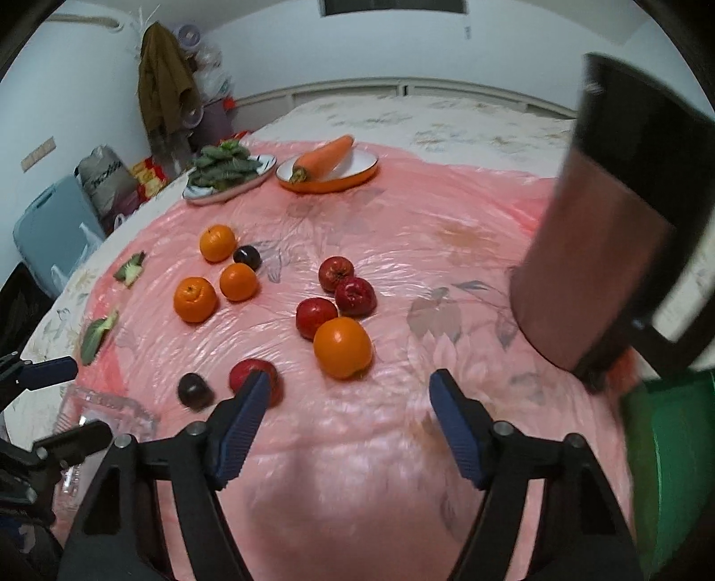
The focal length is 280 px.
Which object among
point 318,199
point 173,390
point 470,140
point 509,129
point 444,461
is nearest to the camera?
point 444,461

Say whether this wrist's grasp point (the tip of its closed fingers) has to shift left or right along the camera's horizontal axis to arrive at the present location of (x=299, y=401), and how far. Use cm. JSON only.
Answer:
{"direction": "left", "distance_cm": 3.5}

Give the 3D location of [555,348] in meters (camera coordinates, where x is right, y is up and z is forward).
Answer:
(0.170, -0.040, 0.178)

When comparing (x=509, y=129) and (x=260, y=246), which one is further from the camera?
(x=509, y=129)

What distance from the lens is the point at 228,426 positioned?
7.5 cm

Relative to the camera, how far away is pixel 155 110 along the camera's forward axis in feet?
3.38

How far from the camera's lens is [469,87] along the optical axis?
48.38 inches

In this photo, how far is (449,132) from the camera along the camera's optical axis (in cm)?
56.8

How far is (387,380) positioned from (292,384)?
6.5 cm

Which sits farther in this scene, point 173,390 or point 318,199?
point 318,199

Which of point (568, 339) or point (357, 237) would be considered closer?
point (568, 339)

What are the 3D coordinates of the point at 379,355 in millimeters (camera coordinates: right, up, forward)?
(21, -39, 191)

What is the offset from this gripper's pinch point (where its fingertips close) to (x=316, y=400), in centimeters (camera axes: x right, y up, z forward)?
(-2.3, -2.9, 4.3)

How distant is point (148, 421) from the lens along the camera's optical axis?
0.528 ft

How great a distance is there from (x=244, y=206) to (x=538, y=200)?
0.41m

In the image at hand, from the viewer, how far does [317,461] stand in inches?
5.61

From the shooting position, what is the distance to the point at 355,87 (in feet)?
4.75

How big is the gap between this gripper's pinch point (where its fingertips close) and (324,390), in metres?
0.06

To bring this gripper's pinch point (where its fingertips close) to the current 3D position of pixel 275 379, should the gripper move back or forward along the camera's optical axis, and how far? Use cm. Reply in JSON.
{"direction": "forward", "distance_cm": 4.6}

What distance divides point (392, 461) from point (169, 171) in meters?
2.07

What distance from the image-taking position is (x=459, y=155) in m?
0.44

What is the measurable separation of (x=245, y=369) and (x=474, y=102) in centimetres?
131.3

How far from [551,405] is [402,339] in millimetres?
128

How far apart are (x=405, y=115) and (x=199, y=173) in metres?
0.67

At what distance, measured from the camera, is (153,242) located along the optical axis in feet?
1.08

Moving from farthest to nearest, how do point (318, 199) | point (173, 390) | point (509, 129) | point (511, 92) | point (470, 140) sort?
point (511, 92) → point (509, 129) → point (470, 140) → point (318, 199) → point (173, 390)

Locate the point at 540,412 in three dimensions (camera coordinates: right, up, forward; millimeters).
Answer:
(134, -79, 148)
